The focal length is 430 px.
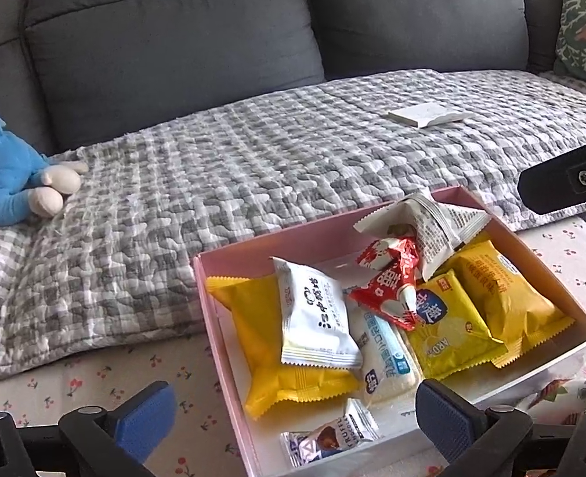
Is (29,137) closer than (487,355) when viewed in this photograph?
No

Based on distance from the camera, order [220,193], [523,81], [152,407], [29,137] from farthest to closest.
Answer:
[523,81] → [29,137] → [220,193] → [152,407]

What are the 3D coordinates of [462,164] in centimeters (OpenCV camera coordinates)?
(18.1, -8.2, 43.9)

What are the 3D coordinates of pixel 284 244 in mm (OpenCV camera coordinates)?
(-7, 5, 360)

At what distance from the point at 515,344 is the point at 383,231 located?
13.5 cm

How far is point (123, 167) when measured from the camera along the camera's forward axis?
610 mm

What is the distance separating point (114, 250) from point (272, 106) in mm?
425

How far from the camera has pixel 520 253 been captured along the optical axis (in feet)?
1.03

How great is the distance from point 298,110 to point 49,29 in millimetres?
527

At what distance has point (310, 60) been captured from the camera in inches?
33.42

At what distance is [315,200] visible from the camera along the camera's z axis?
1.374ft

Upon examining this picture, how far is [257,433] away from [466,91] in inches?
27.08

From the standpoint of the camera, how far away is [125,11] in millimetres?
713

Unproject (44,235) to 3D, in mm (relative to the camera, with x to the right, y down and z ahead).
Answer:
(-316, -11, 491)

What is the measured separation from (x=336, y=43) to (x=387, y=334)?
75.3cm

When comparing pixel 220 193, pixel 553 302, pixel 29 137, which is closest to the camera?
pixel 553 302

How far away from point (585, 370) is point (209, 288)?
29.9 centimetres

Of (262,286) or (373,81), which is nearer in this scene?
(262,286)

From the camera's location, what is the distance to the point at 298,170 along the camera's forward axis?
461 millimetres

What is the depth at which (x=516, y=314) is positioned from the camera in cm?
26.8

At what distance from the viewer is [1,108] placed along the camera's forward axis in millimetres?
682

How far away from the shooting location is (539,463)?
0.07m

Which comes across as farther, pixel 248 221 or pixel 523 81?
pixel 523 81
